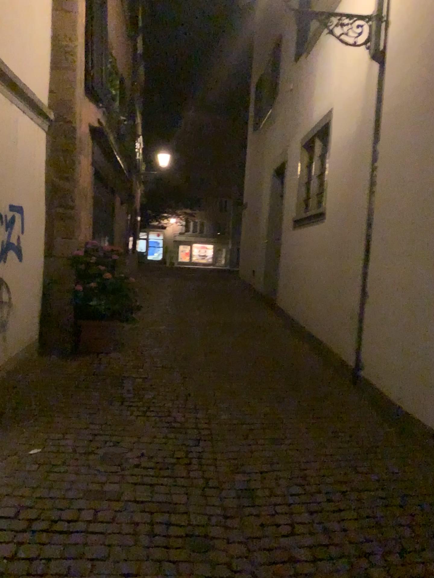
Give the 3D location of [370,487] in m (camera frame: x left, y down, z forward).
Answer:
(-0.97, 1.28, 3.01)

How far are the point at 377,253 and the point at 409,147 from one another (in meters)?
0.94

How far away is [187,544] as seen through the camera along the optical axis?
96.6 inches

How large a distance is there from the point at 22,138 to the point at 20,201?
1.96ft

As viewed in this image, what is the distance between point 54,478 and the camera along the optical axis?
292cm

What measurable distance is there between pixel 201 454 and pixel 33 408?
57.8 inches

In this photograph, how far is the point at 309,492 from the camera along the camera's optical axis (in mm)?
2953

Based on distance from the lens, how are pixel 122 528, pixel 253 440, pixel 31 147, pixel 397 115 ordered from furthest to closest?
pixel 31 147 > pixel 397 115 > pixel 253 440 > pixel 122 528

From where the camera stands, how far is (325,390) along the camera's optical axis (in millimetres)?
4777

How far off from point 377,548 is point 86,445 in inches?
78.4

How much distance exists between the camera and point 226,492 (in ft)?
9.65

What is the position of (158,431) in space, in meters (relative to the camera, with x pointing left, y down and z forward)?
(0.45, 1.15, 3.73)

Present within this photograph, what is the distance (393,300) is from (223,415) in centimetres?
176

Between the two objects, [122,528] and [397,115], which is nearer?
[122,528]

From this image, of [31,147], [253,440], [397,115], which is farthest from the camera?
[31,147]

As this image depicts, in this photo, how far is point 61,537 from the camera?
2.40 m

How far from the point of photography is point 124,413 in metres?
4.03

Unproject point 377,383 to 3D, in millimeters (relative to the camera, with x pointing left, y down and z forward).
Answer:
(-1471, 924, 4391)

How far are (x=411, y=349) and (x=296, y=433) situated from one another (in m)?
1.13

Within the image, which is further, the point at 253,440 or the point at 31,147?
the point at 31,147

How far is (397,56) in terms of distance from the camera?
13.3 feet

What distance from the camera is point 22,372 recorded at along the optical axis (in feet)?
15.4
